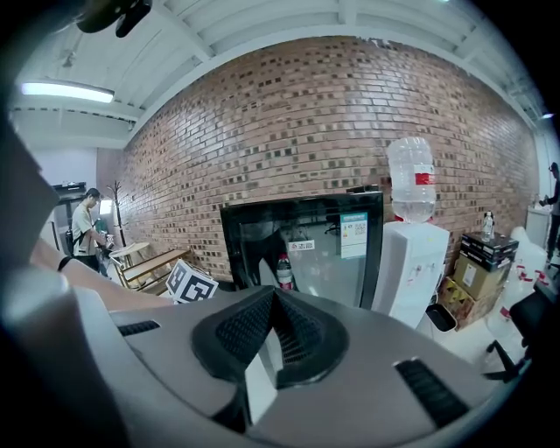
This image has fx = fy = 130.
Next: depth of the spot at [203, 255] minus depth of the spot at [322, 111]. Report lengths in centimeters. Use a full sentence.
=> The additional distance from the camera to the spot at [203, 255], beyond the spot at [322, 111], is 48.5 centimeters.
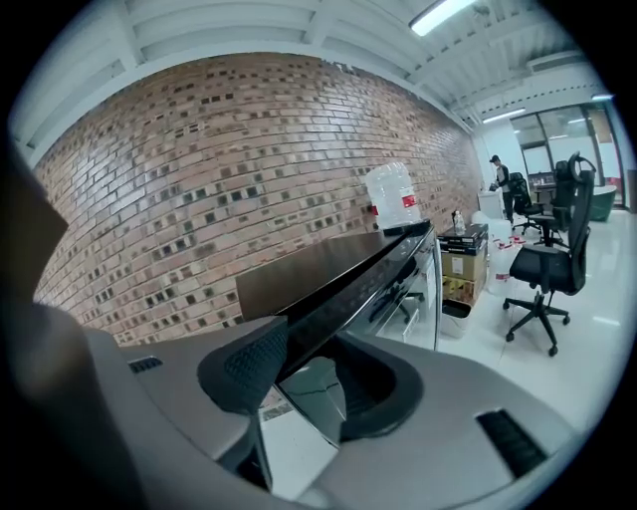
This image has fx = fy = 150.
Next: depth of the spot at [345, 206] minus depth of the spot at [286, 177]. Report lengths in centimeters. Use a full sentence.
=> The additional distance from the camera to the spot at [345, 206], beyond the spot at [286, 177], is 13.7 centimeters.
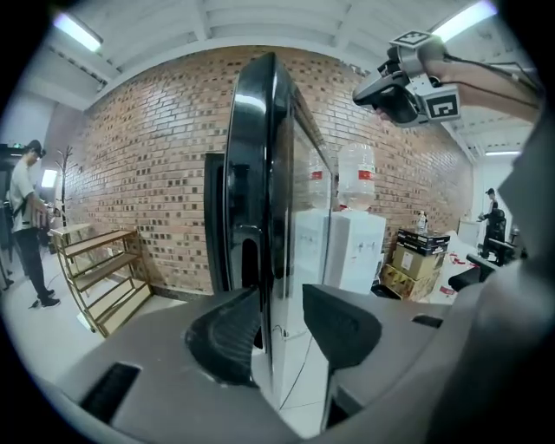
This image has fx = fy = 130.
Next: depth of the spot at [378, 275] minus depth of the spot at [345, 122]. Report lengths in centimeters. Use a full sentence.
=> The additional distance from the camera to the spot at [378, 275], beyond the spot at [345, 122], is 26.1 centimeters.
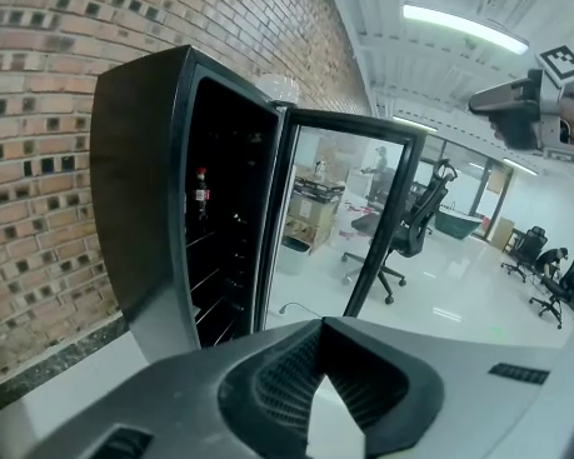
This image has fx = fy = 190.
Next: depth of the spot at [365, 99] minus depth of the spot at [390, 260]. Report lengths in centimeters. Use a full sentence.
=> The additional distance from the camera to the spot at [365, 99], beyond the spot at [390, 260], is 113.5 centimeters.
